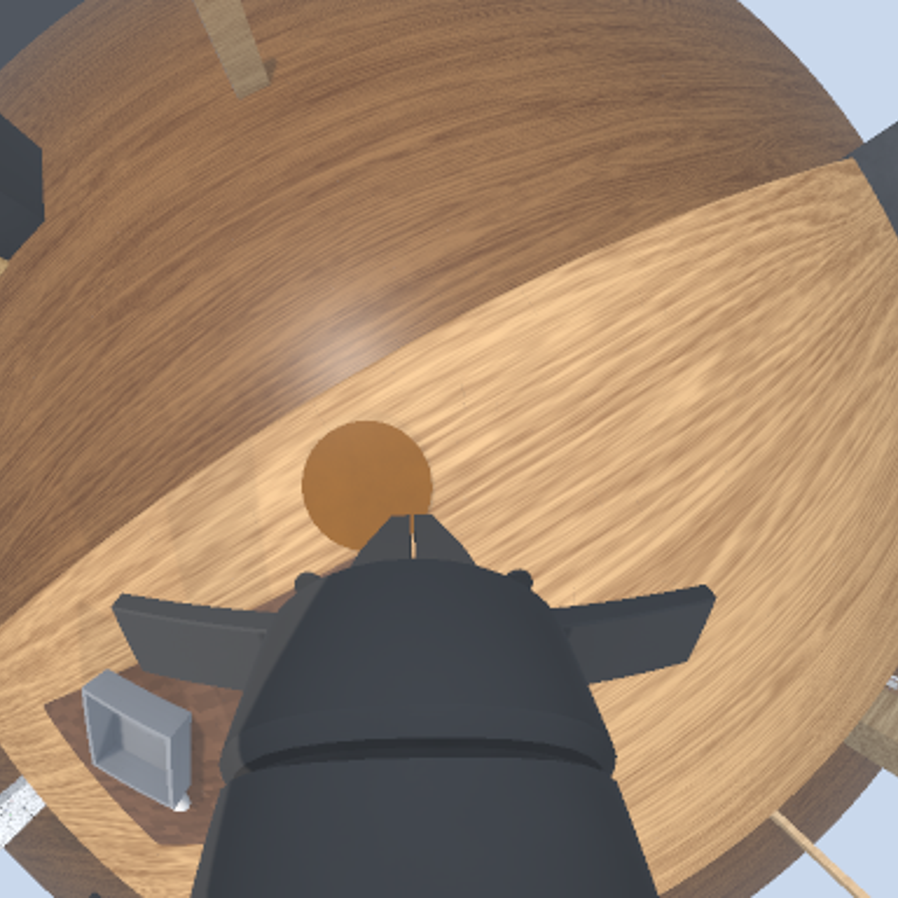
[INFO] the coaster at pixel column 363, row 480 left-right offset from the gripper axis: 1.4 inches left
[INFO] Wrist-cam up/down from the tool axis toward the spot at pixel column 644, row 541: Down
[INFO] measured fingertip distance to the spot at pixel column 749, row 452: 14.4 inches
[INFO] the spot at pixel column 700, row 646 lateral offset from jaws: 10.8 inches right
